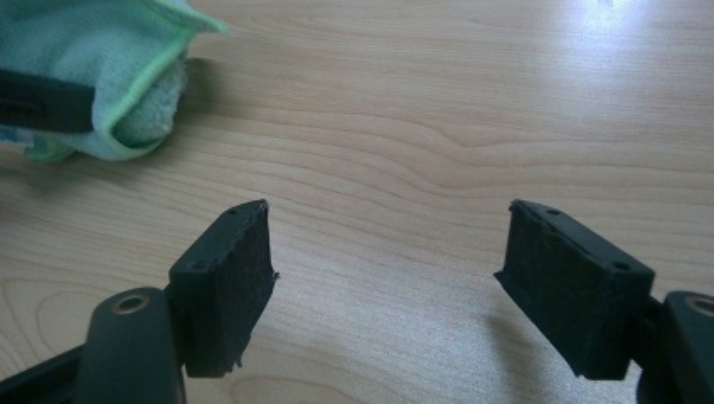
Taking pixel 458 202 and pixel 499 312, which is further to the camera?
pixel 458 202

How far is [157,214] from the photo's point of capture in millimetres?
170

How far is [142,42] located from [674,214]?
0.232m

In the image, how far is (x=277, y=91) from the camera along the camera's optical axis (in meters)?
0.216

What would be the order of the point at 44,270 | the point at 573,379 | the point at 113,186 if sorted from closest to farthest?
the point at 573,379 < the point at 44,270 < the point at 113,186

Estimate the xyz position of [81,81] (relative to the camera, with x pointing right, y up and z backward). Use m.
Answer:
(-0.128, 0.056, -0.170)

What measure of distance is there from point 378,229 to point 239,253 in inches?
2.83

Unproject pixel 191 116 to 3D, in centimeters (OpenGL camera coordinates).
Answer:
(-9.8, 5.0, -21.7)

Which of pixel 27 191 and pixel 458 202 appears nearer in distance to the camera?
pixel 458 202

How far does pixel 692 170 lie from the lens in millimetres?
131

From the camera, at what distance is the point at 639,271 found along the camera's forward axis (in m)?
0.062

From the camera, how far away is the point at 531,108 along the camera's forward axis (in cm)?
16.7

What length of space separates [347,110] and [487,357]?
0.440ft

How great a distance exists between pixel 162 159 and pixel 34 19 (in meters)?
0.082

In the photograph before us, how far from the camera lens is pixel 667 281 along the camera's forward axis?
0.109 m

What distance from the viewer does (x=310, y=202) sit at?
0.513 feet

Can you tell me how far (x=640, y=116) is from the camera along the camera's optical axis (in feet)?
0.498
